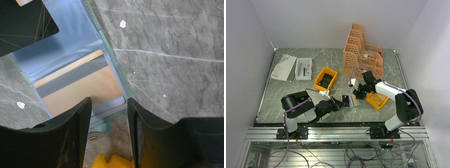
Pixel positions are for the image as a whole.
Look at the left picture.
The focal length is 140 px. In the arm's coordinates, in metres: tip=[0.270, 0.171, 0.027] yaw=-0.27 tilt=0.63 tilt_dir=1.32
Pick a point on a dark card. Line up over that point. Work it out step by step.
Dark card: pixel (24, 24)
Where the gripper would land: (111, 98)
Gap right in the picture ≈ -0.060 m
Gap up in the picture ≈ 0.071 m
Picture right, in the arm's axes = (cos(yaw), sin(yaw)) = (cos(-0.27), sin(-0.27)) = (0.964, -0.267)
Picture up, in the arm's axes = (-sin(yaw), cos(yaw)) = (0.267, 0.964)
Move = gap right × picture right + gap up × picture up = -0.060 × (0.964, -0.267) + 0.071 × (0.267, 0.964) = (-0.039, 0.084) m
Goal = tip + move = (0.270, 0.171) + (-0.039, 0.084) = (0.231, 0.255) m
Distance to move = √((-0.039)² + 0.084²) = 0.093 m
Lined up before the move (within 0.02 m)? 0.093 ≥ 0.02, so no
